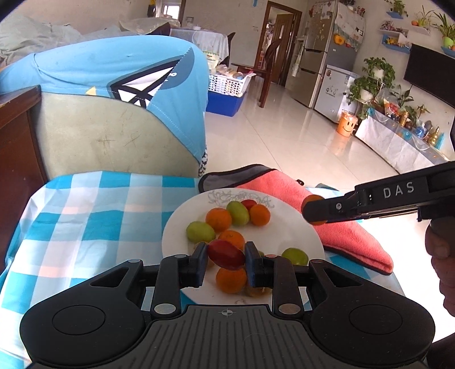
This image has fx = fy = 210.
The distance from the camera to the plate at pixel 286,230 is 28.9 centimeters.
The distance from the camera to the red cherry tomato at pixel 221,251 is 13.7 centimeters.
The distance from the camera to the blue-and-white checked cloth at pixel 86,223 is 24.8 centimeters.
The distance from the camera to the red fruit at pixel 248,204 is 29.5 centimeters.
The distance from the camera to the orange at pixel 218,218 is 26.0 centimeters.
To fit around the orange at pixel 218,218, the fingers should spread 3.1 centimeters.
